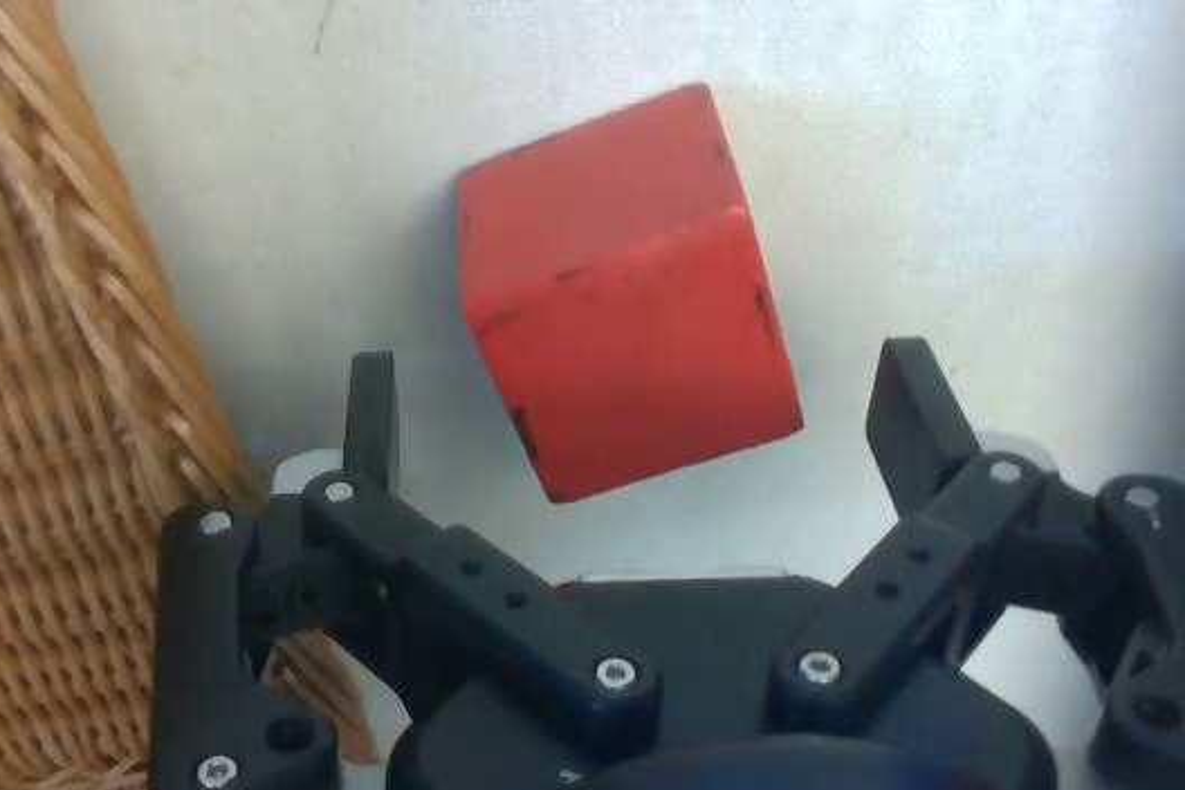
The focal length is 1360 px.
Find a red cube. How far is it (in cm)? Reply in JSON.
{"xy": [627, 286], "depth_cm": 21.9}
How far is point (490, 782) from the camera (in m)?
0.13
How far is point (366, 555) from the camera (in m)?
0.17
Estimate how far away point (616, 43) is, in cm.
24.1
